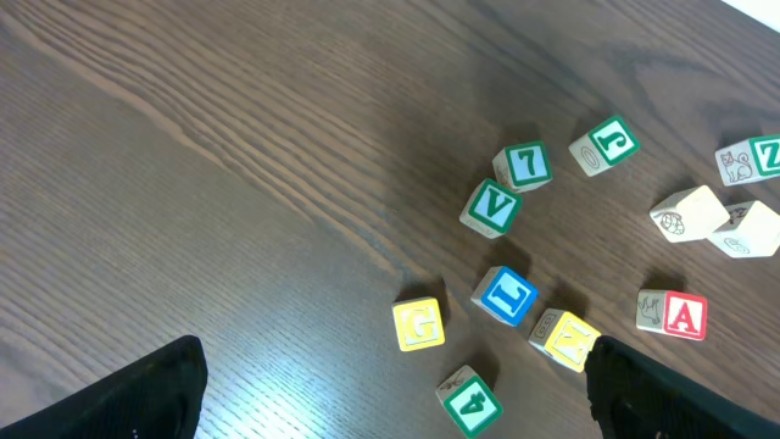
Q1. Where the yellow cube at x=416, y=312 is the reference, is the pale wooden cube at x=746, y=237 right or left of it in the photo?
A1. right

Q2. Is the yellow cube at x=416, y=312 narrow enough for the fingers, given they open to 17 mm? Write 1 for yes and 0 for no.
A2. 0

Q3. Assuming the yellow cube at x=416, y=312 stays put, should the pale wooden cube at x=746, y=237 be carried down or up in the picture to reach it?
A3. down

